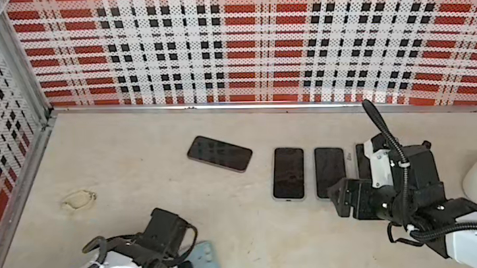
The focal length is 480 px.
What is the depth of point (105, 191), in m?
1.078
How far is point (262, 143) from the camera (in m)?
1.162
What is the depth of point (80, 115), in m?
1.253
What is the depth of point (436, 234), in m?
0.645
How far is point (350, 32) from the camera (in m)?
1.126
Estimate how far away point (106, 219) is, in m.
1.027
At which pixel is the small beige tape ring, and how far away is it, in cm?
(80, 199), 105.6 cm
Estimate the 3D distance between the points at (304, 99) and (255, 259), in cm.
48.8
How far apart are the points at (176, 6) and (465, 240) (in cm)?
76.2
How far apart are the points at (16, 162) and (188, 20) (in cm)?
53.8
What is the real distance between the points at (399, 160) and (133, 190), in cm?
62.5
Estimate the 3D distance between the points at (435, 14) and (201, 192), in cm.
65.7
